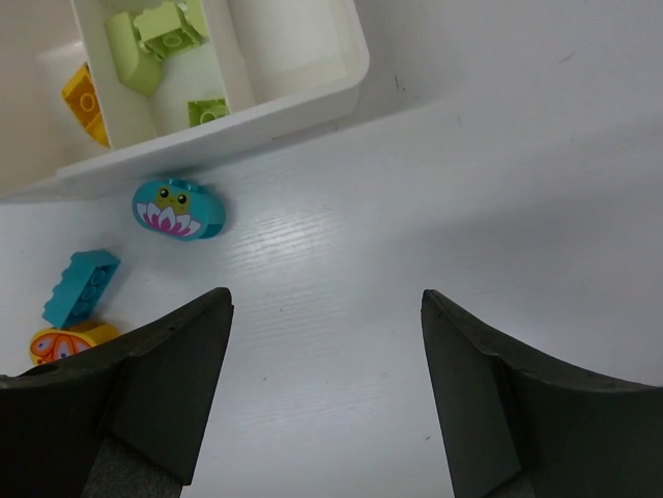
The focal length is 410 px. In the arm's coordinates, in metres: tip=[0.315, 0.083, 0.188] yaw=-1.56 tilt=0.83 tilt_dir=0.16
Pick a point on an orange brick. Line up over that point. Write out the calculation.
Orange brick: pixel (83, 102)
Where the gripper would land: (368, 258)
Offset right in the image ≈ -0.218 m
Offset up in the image ≈ 0.119 m
Image right, in the arm's axes = (cos(yaw), sin(yaw)) = (cos(-1.56), sin(-1.56)) = (0.011, -1.000)
Image up, in the arm's axes = (-sin(yaw), cos(yaw)) = (1.000, 0.011)
Move = offset right × image right + offset up × image up = -0.218 × (0.011, -1.000) + 0.119 × (1.000, 0.011) = (0.117, 0.219) m
Goal = tip + move = (0.315, 0.083) + (0.117, 0.219) = (0.432, 0.302) m
Distance to move = √(0.117² + 0.219²) = 0.248 m
Lined up to begin with (within 0.02 m)? 0.248 ≥ 0.02, so no
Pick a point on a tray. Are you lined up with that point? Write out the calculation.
Tray: pixel (259, 109)
Where the gripper would land: (368, 258)
Offset right in the image ≈ -0.053 m
Offset up in the image ≈ 0.091 m
Image right, in the arm's axes = (cos(yaw), sin(yaw)) = (cos(-1.56), sin(-1.56)) = (0.011, -1.000)
Image up, in the arm's axes = (-sin(yaw), cos(yaw)) = (1.000, 0.011)
Move = offset right × image right + offset up × image up = -0.053 × (0.011, -1.000) + 0.091 × (1.000, 0.011) = (0.090, 0.054) m
Goal = tip + move = (0.315, 0.083) + (0.090, 0.054) = (0.405, 0.137) m
Distance to move = √(0.090² + 0.054²) = 0.105 m
Lined up (within 0.02 m)? 0.105 ≥ 0.02, so no
